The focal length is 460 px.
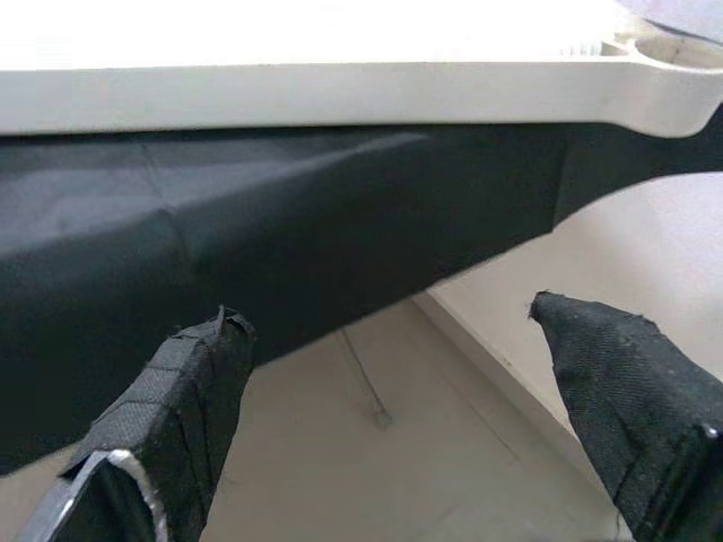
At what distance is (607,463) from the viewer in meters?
0.077

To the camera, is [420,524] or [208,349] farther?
[420,524]

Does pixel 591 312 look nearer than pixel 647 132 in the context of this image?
Yes

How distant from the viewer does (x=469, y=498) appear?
81.2cm

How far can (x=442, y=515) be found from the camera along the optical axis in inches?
31.39

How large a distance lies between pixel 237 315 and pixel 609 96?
0.904 ft

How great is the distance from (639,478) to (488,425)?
877 mm

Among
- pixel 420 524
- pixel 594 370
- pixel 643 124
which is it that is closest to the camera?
pixel 594 370

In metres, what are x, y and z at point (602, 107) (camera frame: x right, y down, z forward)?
(0.147, -0.101, 0.281)

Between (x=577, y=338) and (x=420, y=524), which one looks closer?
(x=577, y=338)

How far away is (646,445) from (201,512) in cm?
7.1

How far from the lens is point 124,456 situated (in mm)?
59

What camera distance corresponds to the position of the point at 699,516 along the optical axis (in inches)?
2.49

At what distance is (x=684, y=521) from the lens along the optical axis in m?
0.063

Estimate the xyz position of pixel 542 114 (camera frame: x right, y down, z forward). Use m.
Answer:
(0.110, -0.097, 0.282)

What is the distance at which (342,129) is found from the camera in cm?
28.3

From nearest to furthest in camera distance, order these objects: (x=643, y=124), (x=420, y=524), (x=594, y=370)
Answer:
(x=594, y=370) < (x=643, y=124) < (x=420, y=524)

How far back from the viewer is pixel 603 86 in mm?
271

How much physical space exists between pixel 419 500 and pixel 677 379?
0.841 meters

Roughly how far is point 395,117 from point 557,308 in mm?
207

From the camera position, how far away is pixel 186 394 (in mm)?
71

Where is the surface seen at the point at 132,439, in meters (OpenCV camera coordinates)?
(-0.031, 0.023, 0.061)
